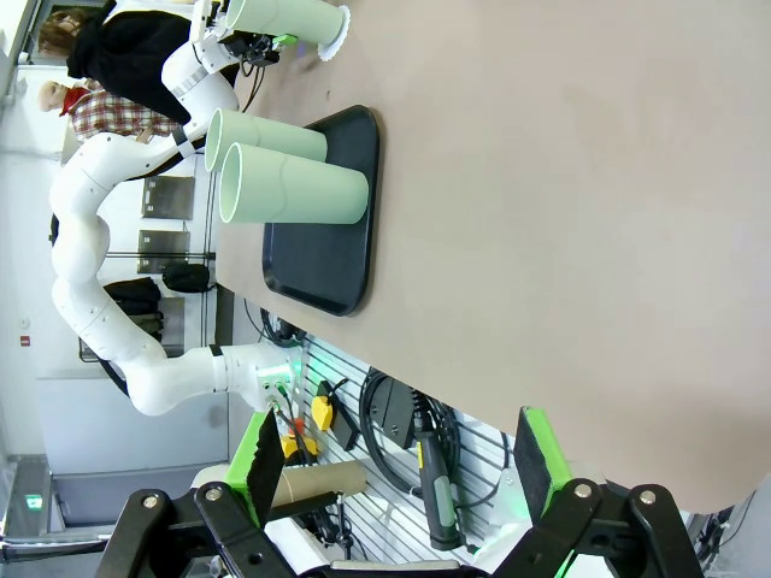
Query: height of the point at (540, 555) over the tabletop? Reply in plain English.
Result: It's 212 mm up.
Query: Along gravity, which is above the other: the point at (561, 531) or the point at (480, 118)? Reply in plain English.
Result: It's the point at (561, 531).
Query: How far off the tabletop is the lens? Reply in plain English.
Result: It's 284 mm up.
